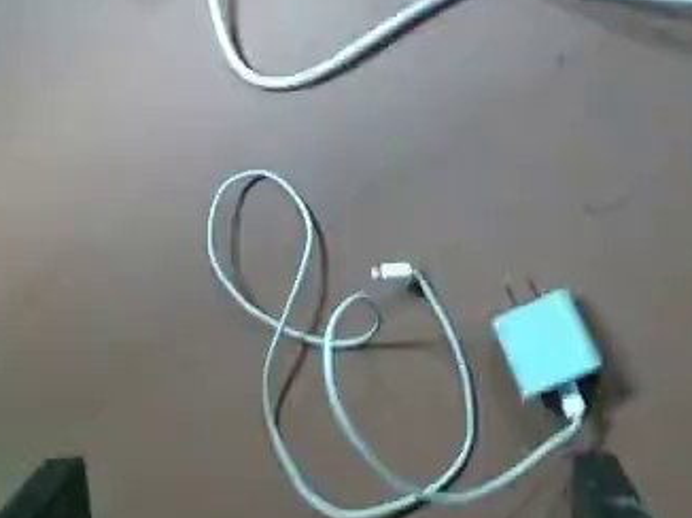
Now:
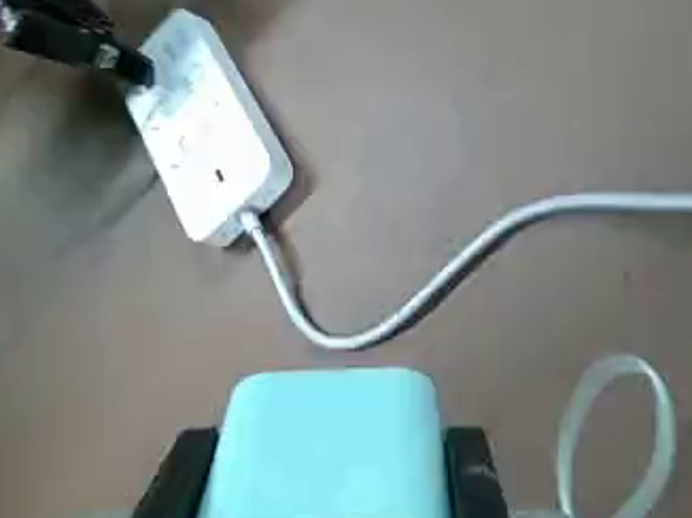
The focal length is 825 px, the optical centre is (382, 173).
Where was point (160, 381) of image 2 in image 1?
[78, 95]
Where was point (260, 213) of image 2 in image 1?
out of view
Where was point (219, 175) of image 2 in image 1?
out of view
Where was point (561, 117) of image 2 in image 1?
out of view
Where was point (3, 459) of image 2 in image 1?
out of view
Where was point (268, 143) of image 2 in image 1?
out of view
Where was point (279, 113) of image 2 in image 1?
out of view
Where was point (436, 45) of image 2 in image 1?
out of view
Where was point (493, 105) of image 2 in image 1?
out of view
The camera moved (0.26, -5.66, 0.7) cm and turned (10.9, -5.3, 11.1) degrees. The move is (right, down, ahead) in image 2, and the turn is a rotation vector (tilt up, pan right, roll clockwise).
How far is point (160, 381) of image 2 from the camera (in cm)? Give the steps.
In image 1: (78, 95)
Lens distortion: small
Without the rotation = (78, 95) rotated by (-10.9, 5.3, -11.1) degrees = (166, 303)
Shift in y = 303 - 381 = -78 px
Pixels from centre = 303 - 173 = 130 px
Depth = (focal length * move down - pixels from centre * move ahead) / shift = (825 * (-5.66) - 130 * 0.7) / (-78) = (-4669.5 - 91) / (-78) = -4760.5 / (-78) = 61.0 cm
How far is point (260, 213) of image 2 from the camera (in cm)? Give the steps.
In image 1: out of view, so can't triangulate
Depth by eye ~ 58.8 cm
